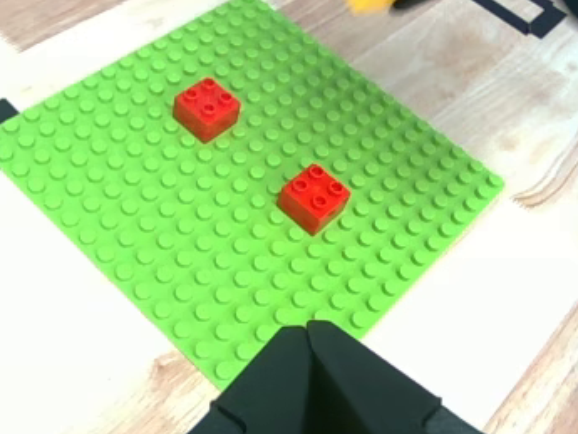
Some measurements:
Q: Between pixel <154, 243> and pixel <428, 158>, what's the distance in millimetres? Roughly is fine.
A: Around 207 mm, point to point.
Q: Please identify which of pixel <428, 158> and pixel <265, 322> is nearest the camera.
A: Pixel <265, 322> is closest.
Q: I want to know how far pixel <448, 106> is from the camera. In millimetres, please. Roughly is fine.
A: That's 515 mm.
Q: Range to pixel <273, 211> in millimetres? Roughly is fine.
A: Approximately 415 mm.
Q: Between pixel <265, 322> and pixel <369, 250>, what's the distance in millimetres? Roughly is fine.
A: Best guess: 87 mm.
Q: Pixel <369, 250>: less than 300 mm from camera?
A: No.
